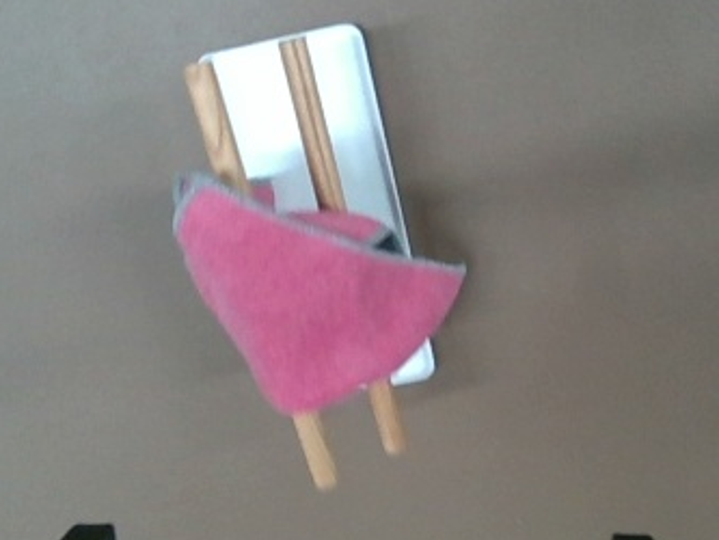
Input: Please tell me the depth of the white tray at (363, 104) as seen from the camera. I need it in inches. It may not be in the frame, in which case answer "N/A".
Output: 20.7 in.
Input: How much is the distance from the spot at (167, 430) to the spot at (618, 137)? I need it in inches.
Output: 14.7 in.
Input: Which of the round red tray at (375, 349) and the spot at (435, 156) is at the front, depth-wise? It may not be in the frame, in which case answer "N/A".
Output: N/A
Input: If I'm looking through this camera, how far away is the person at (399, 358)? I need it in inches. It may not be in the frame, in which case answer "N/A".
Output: N/A
